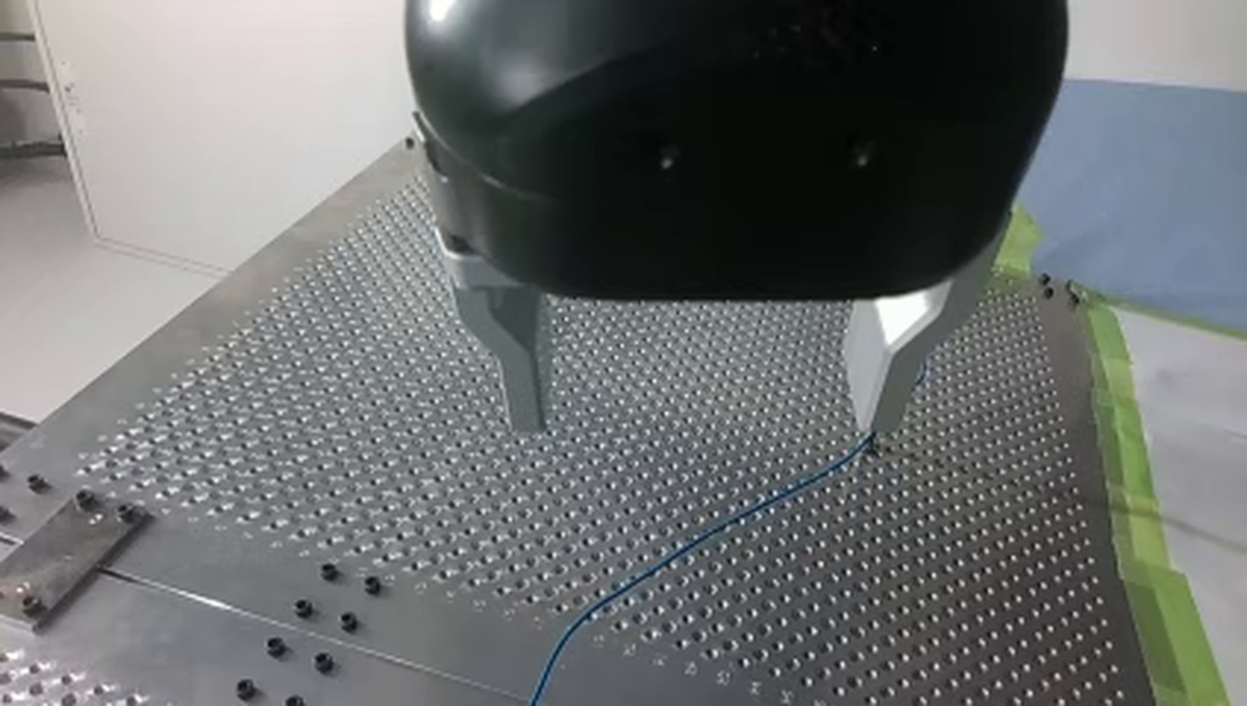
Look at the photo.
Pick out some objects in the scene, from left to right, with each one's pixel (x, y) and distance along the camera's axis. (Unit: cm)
1. green tape: [1022, 239]; 104.8 cm
2. green tape: [1180, 660]; 61.1 cm

